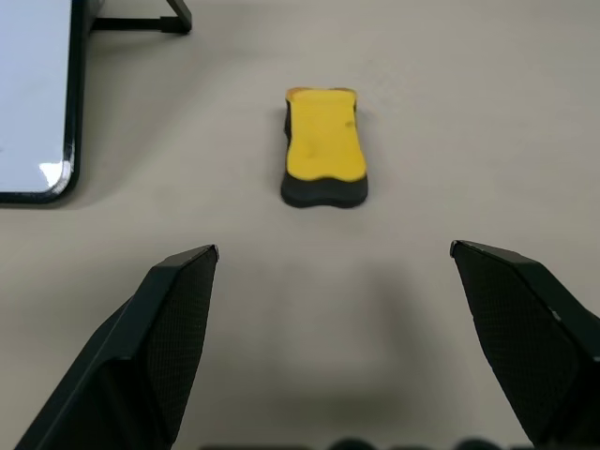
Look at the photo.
distance from camera to the eraser near [322, 148]? (in m) No need to be exact. 0.17m.
how wide the eraser near [322, 148] is? (in m) No need to be exact. 0.03m.
